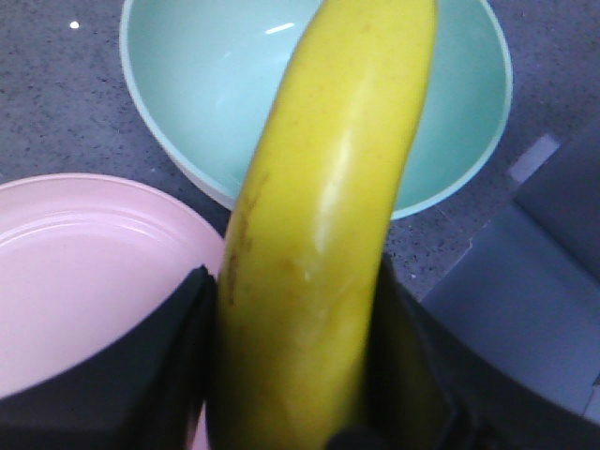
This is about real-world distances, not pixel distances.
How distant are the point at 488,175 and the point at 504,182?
0.49 inches

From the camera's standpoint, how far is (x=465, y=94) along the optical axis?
0.258 m

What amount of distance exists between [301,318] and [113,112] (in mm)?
249

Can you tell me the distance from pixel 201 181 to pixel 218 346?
9.6 cm

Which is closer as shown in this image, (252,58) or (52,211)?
(52,211)

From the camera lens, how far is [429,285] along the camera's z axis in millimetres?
289

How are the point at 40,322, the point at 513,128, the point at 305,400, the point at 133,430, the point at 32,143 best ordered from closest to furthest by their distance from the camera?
the point at 133,430 < the point at 305,400 < the point at 40,322 < the point at 32,143 < the point at 513,128

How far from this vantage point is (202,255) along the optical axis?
25.5 centimetres

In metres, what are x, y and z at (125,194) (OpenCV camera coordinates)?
(-0.098, -0.005, 0.257)

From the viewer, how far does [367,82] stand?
0.347 feet

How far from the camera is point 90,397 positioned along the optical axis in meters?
0.067

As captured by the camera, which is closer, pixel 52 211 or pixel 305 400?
pixel 305 400

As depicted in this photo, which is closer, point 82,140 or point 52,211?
point 52,211

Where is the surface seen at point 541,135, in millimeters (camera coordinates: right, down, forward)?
(179, -51, 345)

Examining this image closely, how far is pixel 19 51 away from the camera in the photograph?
30.4 centimetres

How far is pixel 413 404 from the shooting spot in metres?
0.085

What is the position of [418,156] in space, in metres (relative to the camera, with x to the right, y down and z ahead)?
(0.068, -0.028, 0.268)

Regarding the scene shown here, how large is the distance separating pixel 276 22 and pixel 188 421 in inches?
10.68

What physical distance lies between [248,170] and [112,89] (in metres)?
0.231

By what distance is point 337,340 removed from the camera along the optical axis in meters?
0.099

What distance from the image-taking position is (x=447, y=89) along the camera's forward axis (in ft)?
0.888

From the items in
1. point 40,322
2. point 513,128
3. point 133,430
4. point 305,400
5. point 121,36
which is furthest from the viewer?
point 513,128

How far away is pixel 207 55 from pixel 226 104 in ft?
0.102
